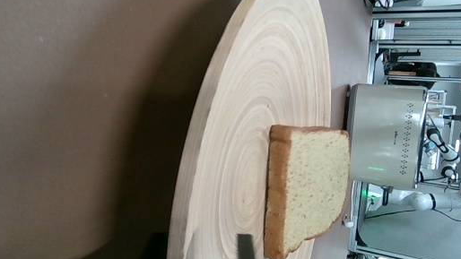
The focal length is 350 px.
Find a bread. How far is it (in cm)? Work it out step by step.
Pixel: (307, 185)
Endpoints: (304, 240), (310, 127)
Apparent size = √((310 - 304)² + (240 - 127)²) = 113 px
Actual size ≈ 11.0 cm
Depth = focal length · actual size / apparent size = 350 · 11.0 / 113 = 34.1 cm
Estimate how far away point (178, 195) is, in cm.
12.7
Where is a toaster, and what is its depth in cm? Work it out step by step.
Pixel: (383, 136)
Endpoints: (380, 186), (389, 86)
Apparent size = √((389 - 380)² + (186 - 86)²) = 100 px
Actual size ≈ 24.1 cm
Depth = focal length · actual size / apparent size = 350 · 24.1 / 100 = 84.3 cm
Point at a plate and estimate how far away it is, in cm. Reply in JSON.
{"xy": [266, 64], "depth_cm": 24.4}
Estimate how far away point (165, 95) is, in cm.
17.3
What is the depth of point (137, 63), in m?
0.153
